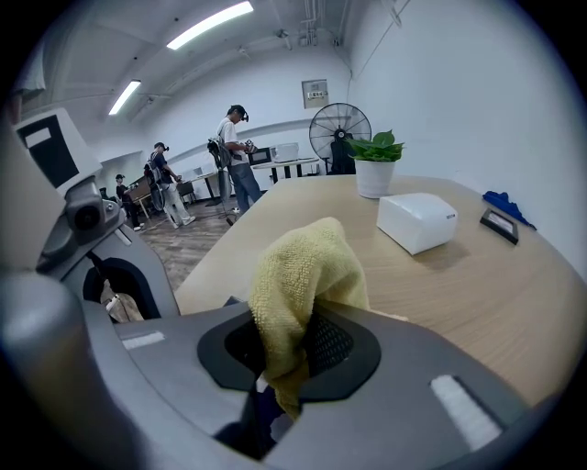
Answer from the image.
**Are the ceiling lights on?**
Yes, the ceiling lights are on.

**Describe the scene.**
A gripper holds a yellow cloth beside a light wooden table in a white-walled room. On the table are a potted plant, a white box-like object, a dark flat item and something blue. In the background there are a large fan and several people wearing dark headgear.

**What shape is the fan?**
The fan is round.

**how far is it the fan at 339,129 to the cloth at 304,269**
211.0 centimeters.

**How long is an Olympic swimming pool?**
An Olympic swimming pool is 50 metres long.

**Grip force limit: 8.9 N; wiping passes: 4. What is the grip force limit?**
The grip force limit is 8.9 N.

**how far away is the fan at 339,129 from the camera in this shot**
155.9 centimeters.

